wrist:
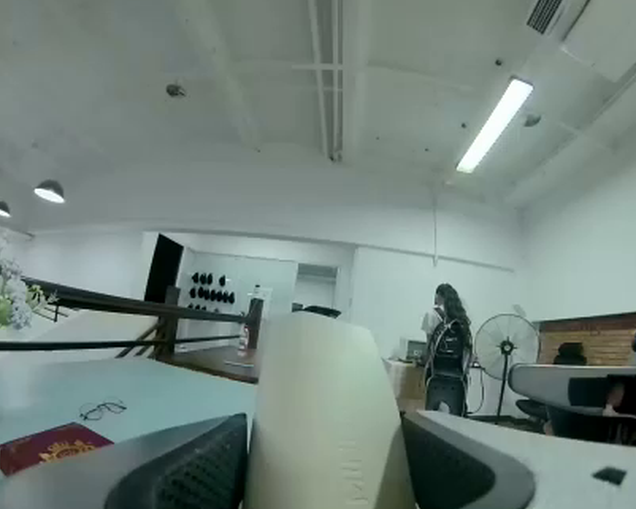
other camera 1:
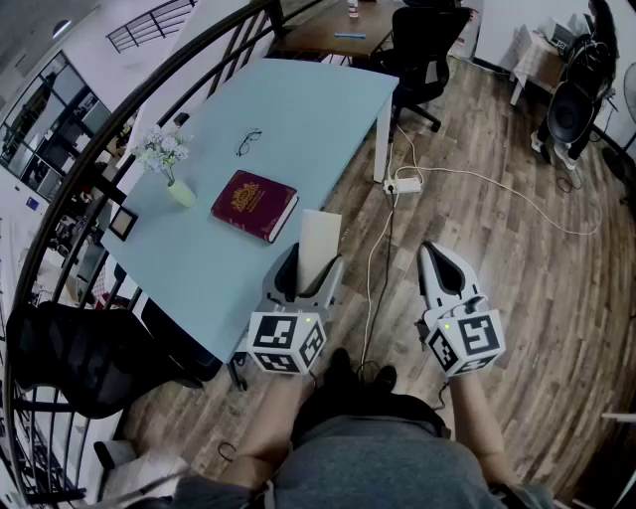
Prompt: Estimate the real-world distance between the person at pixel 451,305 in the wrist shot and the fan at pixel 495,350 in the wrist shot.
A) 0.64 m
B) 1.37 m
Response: B) 1.37 m

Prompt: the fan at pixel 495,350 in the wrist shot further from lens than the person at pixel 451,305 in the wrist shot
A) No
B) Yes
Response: B) Yes

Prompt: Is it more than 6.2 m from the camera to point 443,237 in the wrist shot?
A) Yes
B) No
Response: B) No

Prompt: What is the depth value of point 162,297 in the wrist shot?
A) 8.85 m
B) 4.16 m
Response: B) 4.16 m

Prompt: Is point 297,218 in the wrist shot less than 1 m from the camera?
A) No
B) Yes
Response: A) No

